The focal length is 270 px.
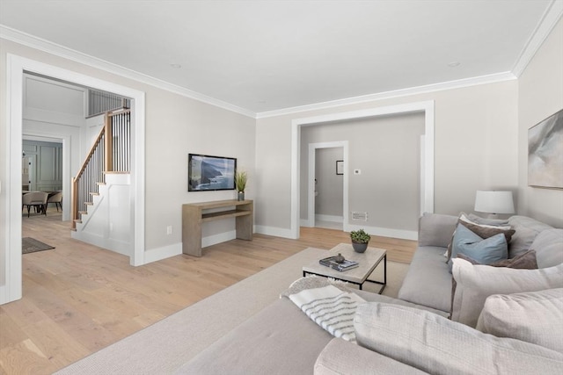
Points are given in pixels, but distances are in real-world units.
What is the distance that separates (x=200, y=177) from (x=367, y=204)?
11.4 feet

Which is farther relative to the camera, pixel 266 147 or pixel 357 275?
pixel 266 147

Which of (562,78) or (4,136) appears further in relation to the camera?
(4,136)

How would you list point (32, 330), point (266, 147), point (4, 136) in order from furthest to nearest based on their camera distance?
point (266, 147) > point (4, 136) > point (32, 330)

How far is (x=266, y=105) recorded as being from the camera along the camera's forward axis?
5141 millimetres

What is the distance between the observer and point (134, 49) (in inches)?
115

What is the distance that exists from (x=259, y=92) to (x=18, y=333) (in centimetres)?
384

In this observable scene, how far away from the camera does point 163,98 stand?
3.97 m

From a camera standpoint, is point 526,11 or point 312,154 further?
point 312,154

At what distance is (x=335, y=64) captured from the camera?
3291mm

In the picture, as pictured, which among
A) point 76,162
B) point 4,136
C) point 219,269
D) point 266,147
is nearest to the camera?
point 4,136

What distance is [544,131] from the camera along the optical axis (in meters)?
2.49

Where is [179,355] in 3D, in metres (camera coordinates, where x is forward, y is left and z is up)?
(1.80, 0.67, -1.10)

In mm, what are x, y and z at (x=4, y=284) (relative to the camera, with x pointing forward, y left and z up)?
(2541, 2567, -898)

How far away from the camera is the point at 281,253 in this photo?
430cm

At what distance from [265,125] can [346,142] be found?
183 centimetres

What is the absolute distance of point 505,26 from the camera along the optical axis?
2488 millimetres

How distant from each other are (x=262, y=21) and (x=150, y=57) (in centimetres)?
149

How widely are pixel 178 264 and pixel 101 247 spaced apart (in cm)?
181

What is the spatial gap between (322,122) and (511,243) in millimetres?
3552

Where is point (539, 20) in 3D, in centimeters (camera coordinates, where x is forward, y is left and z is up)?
(237, -223, 145)

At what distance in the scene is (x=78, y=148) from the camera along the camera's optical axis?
698 centimetres

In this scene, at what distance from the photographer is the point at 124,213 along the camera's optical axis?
4.27m
